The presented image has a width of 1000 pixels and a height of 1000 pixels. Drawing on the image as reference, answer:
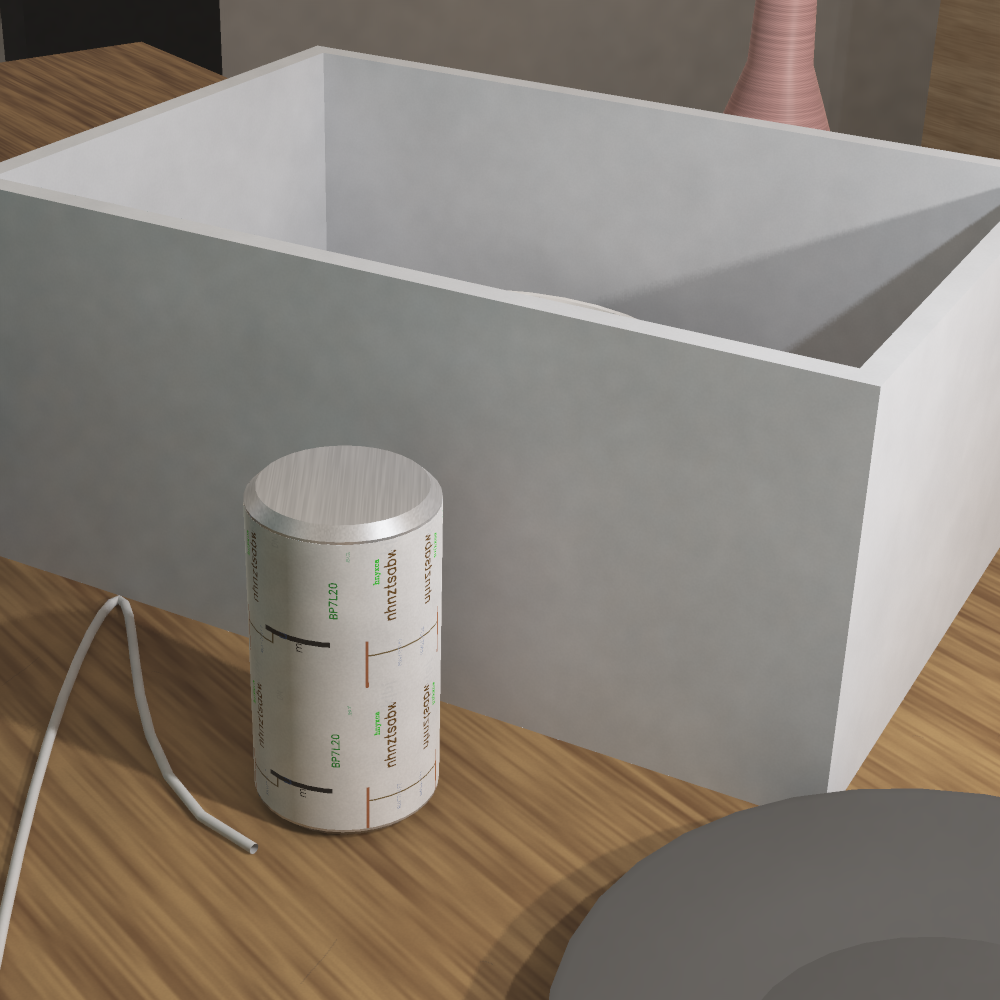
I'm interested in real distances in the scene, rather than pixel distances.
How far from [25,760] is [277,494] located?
157mm

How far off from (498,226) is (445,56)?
2.887 meters

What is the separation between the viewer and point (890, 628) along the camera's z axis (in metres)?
0.679

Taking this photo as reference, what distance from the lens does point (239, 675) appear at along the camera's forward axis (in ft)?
2.409

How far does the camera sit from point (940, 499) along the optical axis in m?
0.702

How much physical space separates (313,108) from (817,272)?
26.9 centimetres

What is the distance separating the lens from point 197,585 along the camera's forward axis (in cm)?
76.1

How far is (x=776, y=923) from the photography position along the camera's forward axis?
0.598 metres

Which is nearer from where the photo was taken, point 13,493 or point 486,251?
point 13,493

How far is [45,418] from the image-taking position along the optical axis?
30.12 inches

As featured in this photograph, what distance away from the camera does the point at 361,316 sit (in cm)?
66.6

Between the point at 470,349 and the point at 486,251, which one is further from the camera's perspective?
the point at 486,251

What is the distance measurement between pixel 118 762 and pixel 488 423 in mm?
184

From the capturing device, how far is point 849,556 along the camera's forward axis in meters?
0.609

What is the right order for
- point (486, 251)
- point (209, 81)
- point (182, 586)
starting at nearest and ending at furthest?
point (182, 586), point (486, 251), point (209, 81)

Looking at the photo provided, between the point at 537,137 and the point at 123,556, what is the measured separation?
0.940ft

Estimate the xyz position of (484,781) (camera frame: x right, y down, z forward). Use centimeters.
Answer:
(-0.6, 10.2, 67.6)

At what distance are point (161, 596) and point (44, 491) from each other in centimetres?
6.8

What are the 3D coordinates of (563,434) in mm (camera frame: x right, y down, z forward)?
(22, -23, 644)

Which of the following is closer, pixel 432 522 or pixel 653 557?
pixel 432 522

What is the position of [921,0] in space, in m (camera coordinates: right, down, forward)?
(0.924, -1.095, 4.081)

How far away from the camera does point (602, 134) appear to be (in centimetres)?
87.2

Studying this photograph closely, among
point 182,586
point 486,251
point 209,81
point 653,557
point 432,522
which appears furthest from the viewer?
point 209,81
